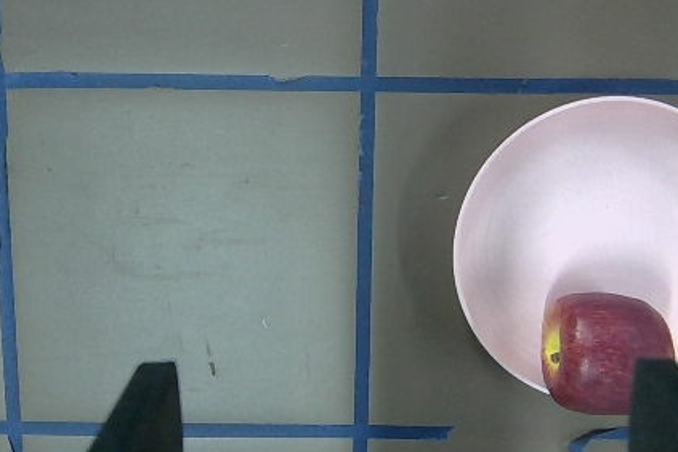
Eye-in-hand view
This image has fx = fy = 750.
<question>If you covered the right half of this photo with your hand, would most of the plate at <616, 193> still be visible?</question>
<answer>no</answer>
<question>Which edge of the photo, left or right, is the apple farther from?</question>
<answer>left</answer>
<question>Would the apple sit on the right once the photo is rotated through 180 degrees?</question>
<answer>no</answer>
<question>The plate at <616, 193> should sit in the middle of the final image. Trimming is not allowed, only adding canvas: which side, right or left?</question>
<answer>right</answer>
